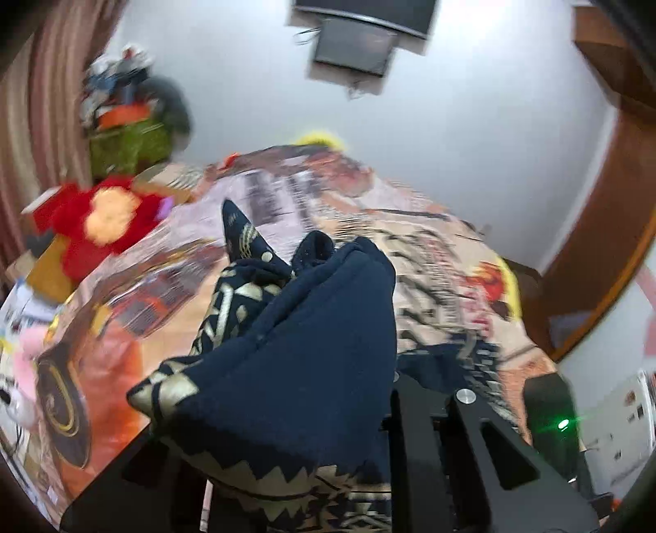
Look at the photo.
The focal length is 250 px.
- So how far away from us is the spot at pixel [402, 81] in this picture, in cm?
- It's about 108.0 cm away.
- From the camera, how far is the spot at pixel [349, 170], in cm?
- It's about 68.5 cm away.
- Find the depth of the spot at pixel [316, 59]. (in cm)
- It's roughly 98.1 cm from the lens.
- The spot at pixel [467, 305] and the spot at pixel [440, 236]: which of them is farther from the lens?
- That's the spot at pixel [440, 236].
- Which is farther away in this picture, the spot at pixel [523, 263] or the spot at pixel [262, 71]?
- The spot at pixel [523, 263], I'd say.
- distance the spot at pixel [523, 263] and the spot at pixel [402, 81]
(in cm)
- About 182.1 cm.
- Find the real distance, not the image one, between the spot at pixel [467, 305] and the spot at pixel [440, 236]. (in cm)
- 22.7 cm
